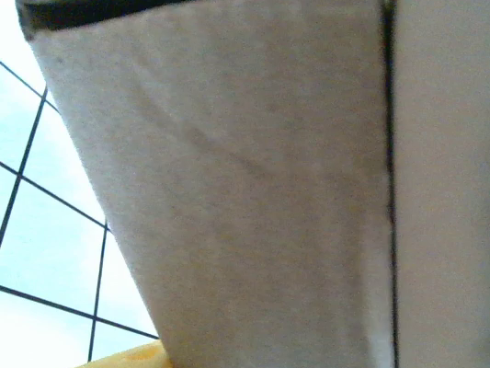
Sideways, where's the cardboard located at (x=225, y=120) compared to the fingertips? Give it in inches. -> left by 0.4
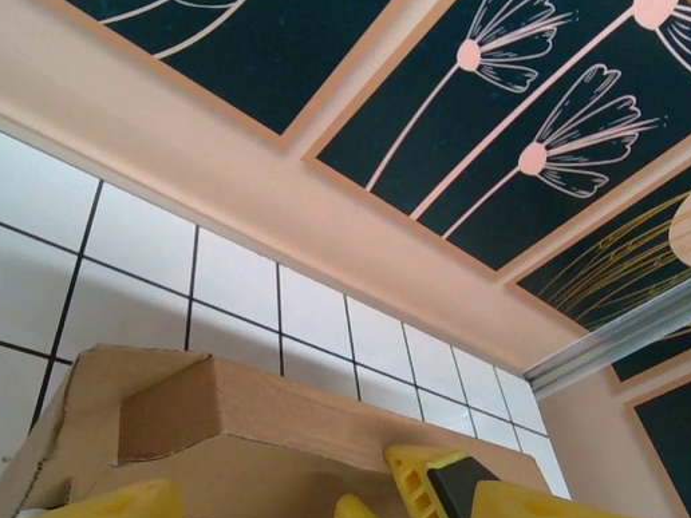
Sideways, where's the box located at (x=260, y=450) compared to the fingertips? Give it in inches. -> left by 1.1
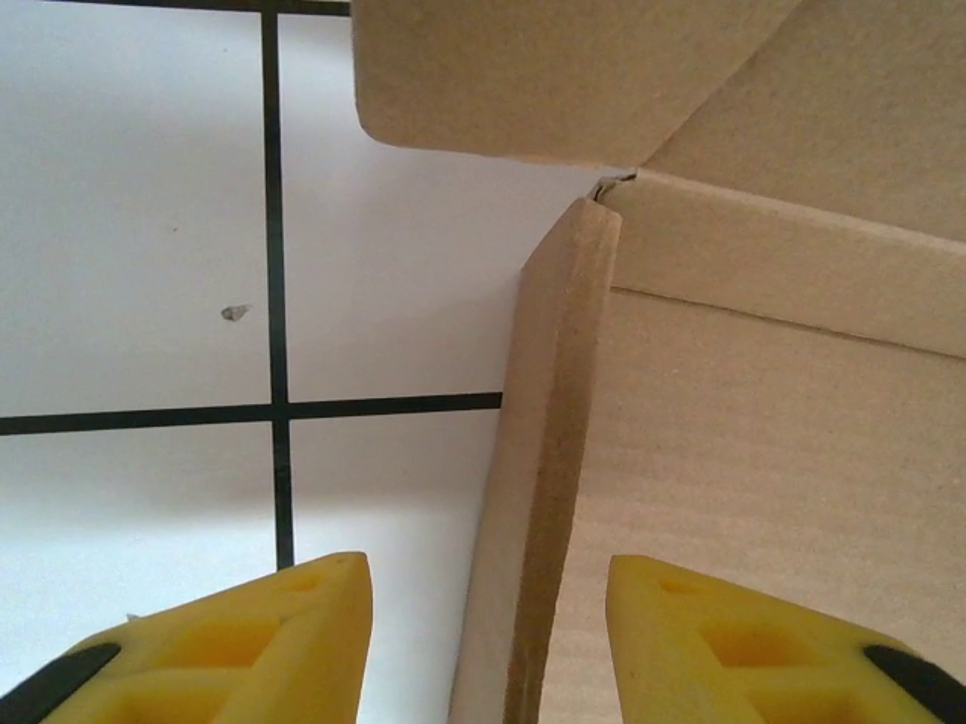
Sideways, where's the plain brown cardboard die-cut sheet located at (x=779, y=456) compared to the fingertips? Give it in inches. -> right by 3.1
